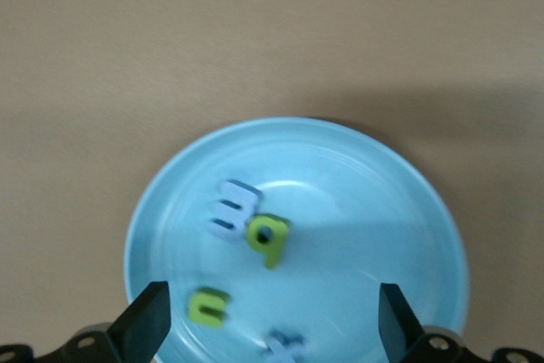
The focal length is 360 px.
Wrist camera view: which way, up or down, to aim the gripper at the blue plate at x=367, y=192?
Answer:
up
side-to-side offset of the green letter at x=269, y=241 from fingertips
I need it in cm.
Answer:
0.7 cm left
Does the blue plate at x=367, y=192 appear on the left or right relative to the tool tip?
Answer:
right
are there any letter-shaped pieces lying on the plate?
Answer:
yes, there are a few
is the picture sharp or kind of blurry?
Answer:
it's a bit soft and blurry overall.
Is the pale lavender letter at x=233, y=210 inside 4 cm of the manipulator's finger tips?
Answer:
no
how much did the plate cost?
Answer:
i can't tell the plate's price from a photo.
